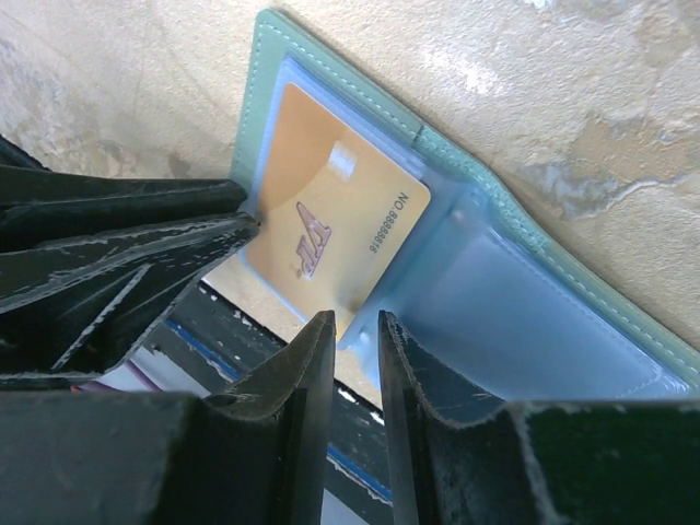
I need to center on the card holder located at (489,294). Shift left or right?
right
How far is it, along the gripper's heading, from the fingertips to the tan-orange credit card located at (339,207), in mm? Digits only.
19
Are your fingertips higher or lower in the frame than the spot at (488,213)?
lower
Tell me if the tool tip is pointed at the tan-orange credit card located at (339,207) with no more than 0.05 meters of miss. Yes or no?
yes
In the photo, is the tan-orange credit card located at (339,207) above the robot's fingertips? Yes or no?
yes
